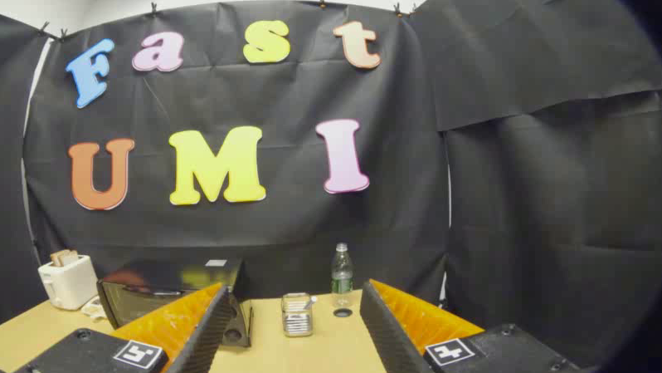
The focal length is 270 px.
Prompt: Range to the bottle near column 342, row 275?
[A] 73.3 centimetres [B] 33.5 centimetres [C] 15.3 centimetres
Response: [A] 73.3 centimetres

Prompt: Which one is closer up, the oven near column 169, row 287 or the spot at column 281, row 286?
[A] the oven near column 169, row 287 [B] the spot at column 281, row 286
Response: [A] the oven near column 169, row 287

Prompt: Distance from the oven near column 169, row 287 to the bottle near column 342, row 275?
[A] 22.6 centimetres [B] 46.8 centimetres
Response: [B] 46.8 centimetres

